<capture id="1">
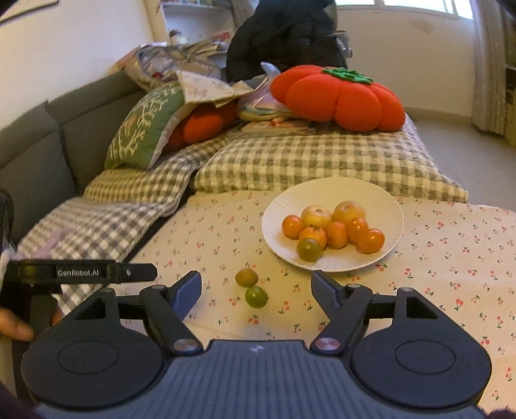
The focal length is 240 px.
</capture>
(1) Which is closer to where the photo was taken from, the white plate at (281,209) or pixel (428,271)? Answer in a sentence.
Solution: Pixel (428,271) is closer.
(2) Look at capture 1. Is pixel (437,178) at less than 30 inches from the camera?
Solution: Yes.
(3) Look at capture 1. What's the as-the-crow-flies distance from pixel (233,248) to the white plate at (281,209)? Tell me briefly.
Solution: Somewhere around 4.0 inches.
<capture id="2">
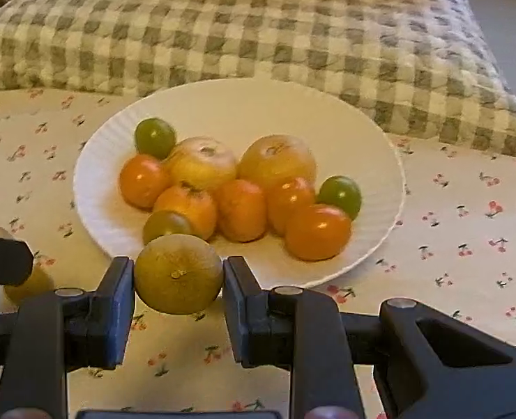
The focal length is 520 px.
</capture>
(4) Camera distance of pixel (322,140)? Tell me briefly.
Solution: Somewhere near 14.8 inches.
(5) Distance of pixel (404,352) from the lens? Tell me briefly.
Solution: About 3.1 inches from the camera.
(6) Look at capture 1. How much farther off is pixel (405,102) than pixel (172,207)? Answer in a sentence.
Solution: It's 47.7 inches deeper.
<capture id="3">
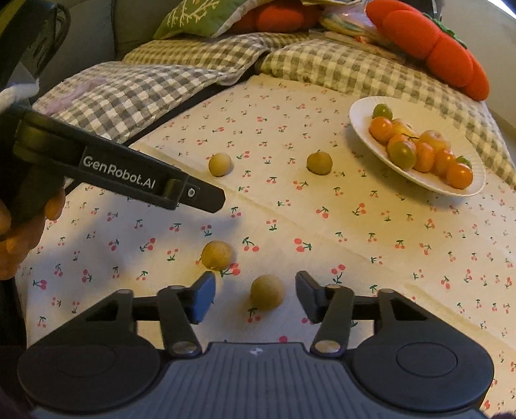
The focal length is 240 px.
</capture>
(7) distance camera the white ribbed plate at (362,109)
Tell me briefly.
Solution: Looks like 11.9 inches.
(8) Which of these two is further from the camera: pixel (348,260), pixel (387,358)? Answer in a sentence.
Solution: Pixel (348,260) is the farther one.
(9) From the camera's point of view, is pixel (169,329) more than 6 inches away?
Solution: No.
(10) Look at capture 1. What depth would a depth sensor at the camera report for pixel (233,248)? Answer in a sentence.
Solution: It's 15.7 inches away.
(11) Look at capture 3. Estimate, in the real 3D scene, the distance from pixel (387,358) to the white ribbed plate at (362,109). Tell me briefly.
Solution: 13.2 inches
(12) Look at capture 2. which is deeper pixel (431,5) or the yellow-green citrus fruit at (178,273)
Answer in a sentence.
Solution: Pixel (431,5), it's more distant.
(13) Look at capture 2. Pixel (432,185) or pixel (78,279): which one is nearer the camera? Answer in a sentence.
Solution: That's pixel (78,279).
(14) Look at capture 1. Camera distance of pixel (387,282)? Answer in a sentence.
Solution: It's 10.9 inches away.
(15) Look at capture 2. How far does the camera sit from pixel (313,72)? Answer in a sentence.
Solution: I'd say 16.9 inches.
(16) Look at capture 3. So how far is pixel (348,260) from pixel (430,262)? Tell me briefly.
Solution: About 3.7 inches apart.
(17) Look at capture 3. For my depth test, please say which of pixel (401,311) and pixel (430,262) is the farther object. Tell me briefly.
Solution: Pixel (430,262).
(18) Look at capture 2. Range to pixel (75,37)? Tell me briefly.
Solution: Looks like 17.7 inches.
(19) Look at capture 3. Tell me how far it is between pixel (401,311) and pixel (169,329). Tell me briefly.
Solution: roughly 3.2 inches
